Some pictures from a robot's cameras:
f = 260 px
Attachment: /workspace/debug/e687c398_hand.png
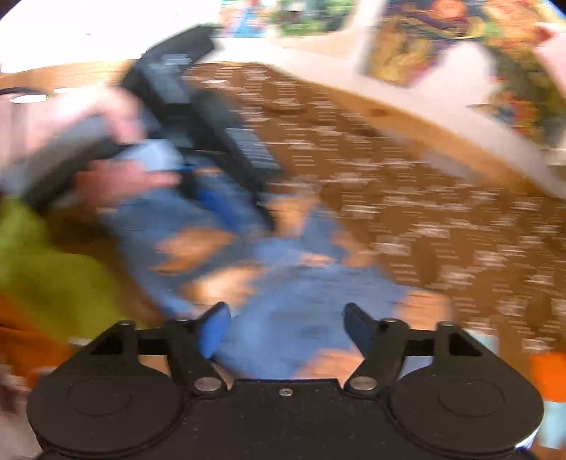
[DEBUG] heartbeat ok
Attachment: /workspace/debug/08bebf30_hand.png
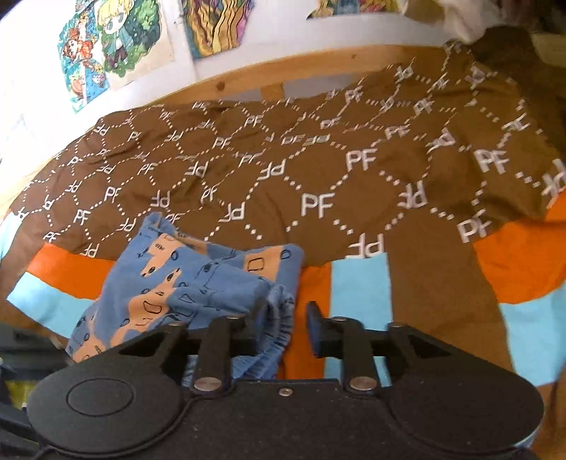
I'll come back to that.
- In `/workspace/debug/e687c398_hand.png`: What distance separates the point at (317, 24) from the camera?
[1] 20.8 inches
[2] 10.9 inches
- 1
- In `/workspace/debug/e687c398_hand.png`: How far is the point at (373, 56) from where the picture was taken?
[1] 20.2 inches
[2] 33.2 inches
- 1
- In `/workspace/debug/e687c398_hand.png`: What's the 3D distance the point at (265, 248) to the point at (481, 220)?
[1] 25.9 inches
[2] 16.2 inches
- 2
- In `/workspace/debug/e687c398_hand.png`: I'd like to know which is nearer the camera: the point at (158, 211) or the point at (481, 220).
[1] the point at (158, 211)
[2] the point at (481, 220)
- 1
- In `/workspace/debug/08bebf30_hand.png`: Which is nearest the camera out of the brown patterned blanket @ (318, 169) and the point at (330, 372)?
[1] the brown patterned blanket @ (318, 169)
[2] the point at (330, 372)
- 2
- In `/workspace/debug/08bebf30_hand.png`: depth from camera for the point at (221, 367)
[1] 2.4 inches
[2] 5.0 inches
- 1
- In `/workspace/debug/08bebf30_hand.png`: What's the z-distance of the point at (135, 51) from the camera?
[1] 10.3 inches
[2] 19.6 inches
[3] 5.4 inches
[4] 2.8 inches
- 2
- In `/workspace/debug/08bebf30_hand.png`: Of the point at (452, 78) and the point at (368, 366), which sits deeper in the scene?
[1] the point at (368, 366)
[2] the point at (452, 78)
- 2
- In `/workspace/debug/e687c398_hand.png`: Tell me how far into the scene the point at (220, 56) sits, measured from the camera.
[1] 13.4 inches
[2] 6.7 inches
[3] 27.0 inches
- 3
